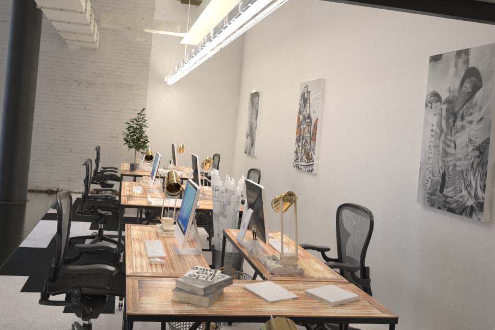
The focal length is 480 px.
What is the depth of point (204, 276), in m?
2.53
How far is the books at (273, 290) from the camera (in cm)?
267.0
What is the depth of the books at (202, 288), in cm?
254.3
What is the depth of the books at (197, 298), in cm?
253.6
